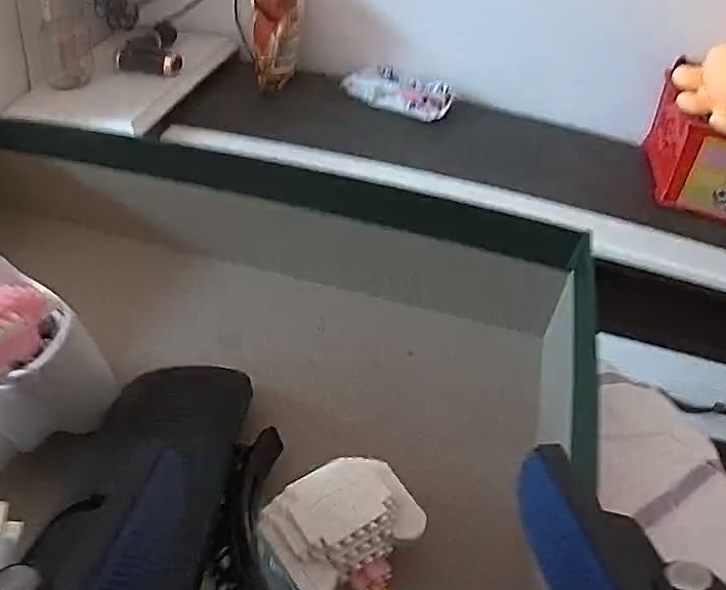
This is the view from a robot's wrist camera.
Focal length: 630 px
How far away from the viewer does the white block toy at <344, 522> sit?
1) 161 millimeters
2) 81 millimeters
1
i need the depth for point <516, 121>
1) 4052 millimeters
2) 2100 millimeters
3) 1088 millimeters
3
Can you tell how far point <554, 7> is from the camera?
1) 980 millimeters
2) 2154 millimeters
1
which of point <257, 588> and point <308, 78> does the camera see from farther away
1) point <257, 588>
2) point <308, 78>
2
